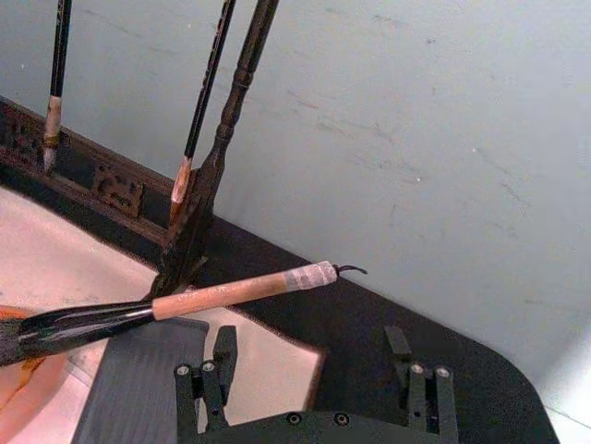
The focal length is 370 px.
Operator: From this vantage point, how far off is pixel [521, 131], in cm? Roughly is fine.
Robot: 37 cm from the camera.
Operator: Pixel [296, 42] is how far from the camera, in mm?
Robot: Roughly 395 mm.
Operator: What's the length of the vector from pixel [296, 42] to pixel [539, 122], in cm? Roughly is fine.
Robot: Close to 26 cm.
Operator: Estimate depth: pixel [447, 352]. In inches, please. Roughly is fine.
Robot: Around 16 in.
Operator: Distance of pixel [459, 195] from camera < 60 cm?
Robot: Yes
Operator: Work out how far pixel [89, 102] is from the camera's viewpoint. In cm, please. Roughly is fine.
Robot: It's roughly 50 cm from the lens.
